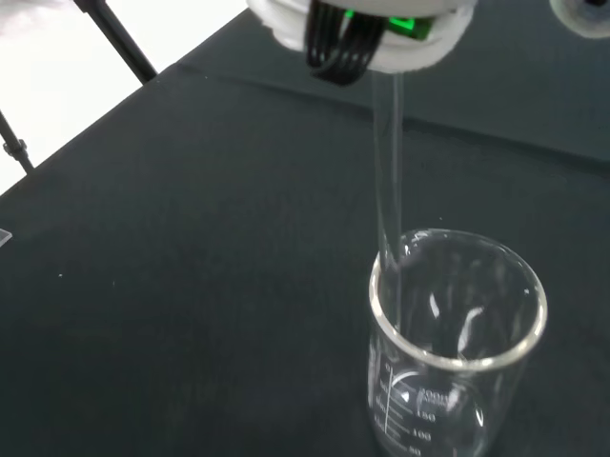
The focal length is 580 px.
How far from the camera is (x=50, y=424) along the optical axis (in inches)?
11.79

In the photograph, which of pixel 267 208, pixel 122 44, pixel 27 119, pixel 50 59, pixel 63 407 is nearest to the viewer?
pixel 63 407

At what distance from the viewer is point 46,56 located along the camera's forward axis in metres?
2.034

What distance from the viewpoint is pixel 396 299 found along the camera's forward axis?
10.03 inches

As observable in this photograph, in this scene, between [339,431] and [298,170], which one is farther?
[298,170]

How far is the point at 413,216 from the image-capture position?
395 millimetres

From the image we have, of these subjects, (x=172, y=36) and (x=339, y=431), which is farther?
(x=172, y=36)

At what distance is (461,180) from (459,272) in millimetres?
175

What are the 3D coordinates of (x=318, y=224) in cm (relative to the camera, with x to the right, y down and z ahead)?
(0.8, -0.3, 39.4)

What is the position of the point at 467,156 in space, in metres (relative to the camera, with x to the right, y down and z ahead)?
(0.120, -0.055, 0.438)

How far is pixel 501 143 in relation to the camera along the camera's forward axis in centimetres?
44.8

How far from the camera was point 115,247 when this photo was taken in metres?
0.387

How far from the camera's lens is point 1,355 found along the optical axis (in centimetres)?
33.1

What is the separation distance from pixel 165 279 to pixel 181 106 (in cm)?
19.8

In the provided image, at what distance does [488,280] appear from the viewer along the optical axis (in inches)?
9.93

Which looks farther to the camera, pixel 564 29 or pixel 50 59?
pixel 50 59

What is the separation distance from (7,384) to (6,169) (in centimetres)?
133.2

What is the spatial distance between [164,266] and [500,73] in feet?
1.119

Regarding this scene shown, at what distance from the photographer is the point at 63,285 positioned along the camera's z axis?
36.6 centimetres

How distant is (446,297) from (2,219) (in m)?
0.316

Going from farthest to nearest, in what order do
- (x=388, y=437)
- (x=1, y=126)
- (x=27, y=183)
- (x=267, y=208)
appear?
(x=1, y=126) > (x=27, y=183) > (x=267, y=208) > (x=388, y=437)

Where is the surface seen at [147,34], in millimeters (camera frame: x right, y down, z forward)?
(-570, -694, 2085)

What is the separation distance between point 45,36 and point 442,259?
7.429 feet
